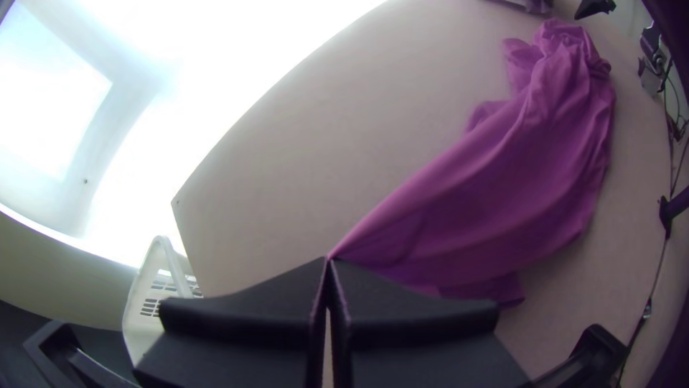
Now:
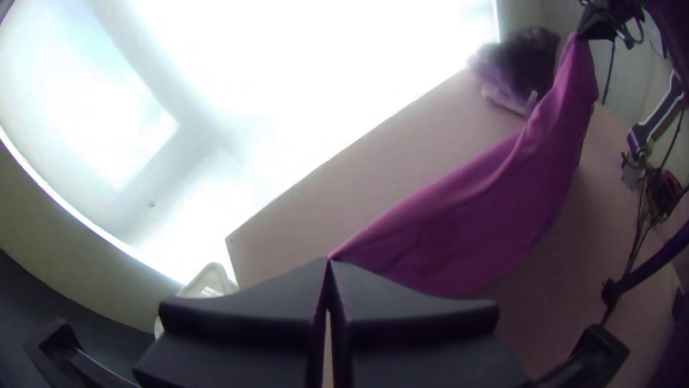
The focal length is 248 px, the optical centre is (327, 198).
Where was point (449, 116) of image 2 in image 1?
[434, 10]
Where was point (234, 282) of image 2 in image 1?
[183, 256]
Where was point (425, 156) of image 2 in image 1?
[414, 48]
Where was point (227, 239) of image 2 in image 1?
[174, 201]
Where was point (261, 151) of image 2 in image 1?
[202, 87]
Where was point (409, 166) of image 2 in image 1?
[396, 61]
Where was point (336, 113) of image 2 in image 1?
[290, 27]
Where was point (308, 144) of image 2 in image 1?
[261, 69]
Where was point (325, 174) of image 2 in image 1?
[283, 92]
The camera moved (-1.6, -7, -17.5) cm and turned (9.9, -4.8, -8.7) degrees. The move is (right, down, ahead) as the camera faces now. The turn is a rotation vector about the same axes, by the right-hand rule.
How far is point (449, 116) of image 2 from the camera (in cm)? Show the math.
Same point in image 1: (434, 10)
Lens distortion: too large to triangulate
Depth by eye ≈ 60.3 cm
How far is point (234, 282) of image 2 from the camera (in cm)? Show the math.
Same point in image 1: (183, 256)
Lens distortion: too large to triangulate
Depth by eye ≈ 56.6 cm
